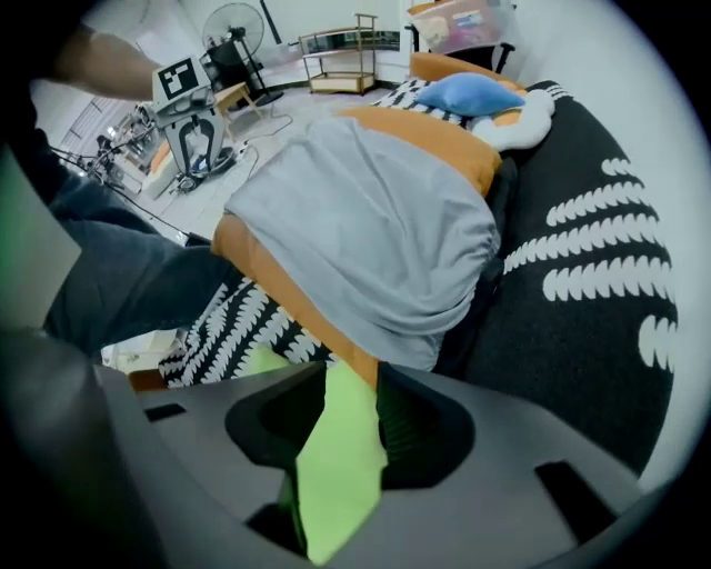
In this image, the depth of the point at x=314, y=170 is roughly 8 in.
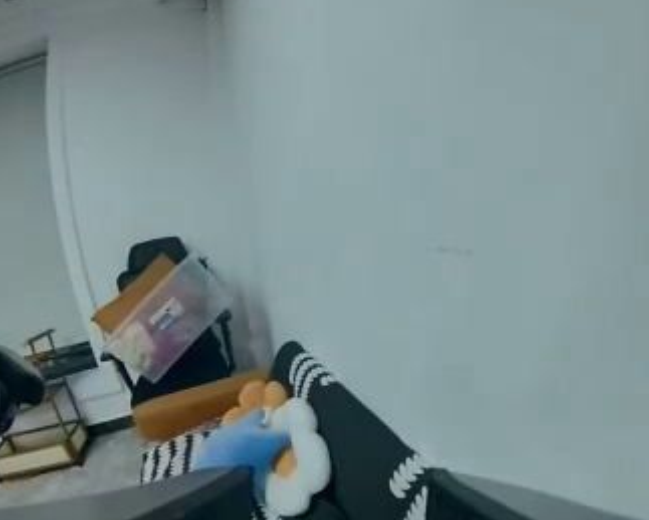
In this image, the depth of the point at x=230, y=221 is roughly 71 in.
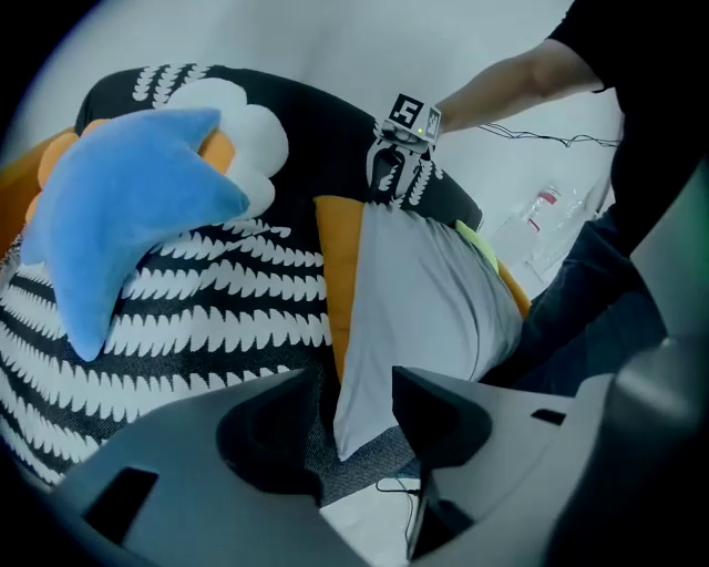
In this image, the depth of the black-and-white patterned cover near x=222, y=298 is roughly 6 in.
